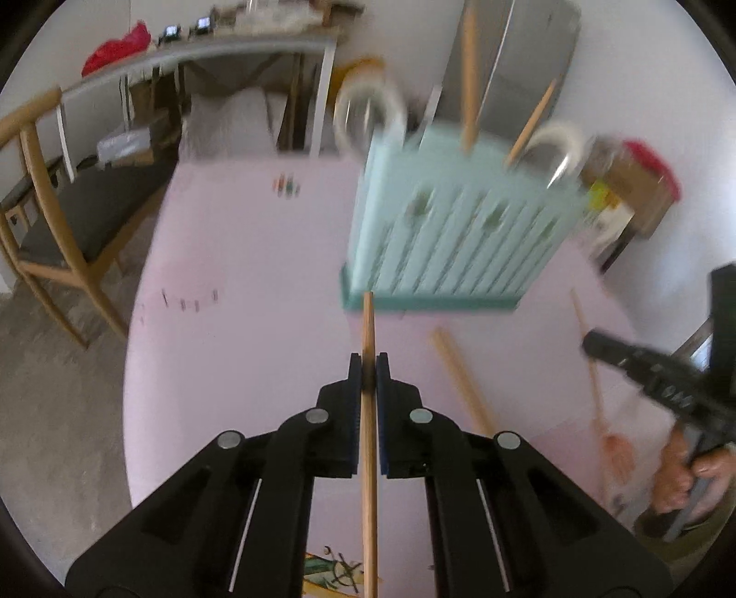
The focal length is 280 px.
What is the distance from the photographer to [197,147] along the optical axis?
3.205 feet

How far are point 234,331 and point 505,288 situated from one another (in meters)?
0.232

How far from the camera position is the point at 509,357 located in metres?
0.233

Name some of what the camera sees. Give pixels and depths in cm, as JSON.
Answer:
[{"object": "wooden chopstick", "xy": [369, 322], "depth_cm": 14.7}, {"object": "pink table", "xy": [257, 257], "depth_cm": 25.3}, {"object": "green basket", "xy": [460, 239], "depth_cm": 18.2}]

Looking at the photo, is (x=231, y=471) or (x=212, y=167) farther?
(x=212, y=167)

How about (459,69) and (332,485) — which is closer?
(332,485)

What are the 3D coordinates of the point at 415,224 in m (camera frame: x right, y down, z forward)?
(0.028, -0.042, 0.168)

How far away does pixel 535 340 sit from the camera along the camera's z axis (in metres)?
0.252

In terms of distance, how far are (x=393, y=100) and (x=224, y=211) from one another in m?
0.234

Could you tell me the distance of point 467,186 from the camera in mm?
149

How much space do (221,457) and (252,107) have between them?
1473 millimetres

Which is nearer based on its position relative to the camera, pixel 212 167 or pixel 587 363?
pixel 587 363

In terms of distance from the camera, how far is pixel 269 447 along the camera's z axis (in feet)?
0.208

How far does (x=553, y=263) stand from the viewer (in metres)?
0.360

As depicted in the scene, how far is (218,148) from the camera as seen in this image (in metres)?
1.098

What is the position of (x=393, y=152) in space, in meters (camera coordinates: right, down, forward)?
(0.012, -0.071, 0.130)

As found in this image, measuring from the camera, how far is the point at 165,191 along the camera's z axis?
18.47 inches

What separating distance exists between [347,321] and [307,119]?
158.9 centimetres
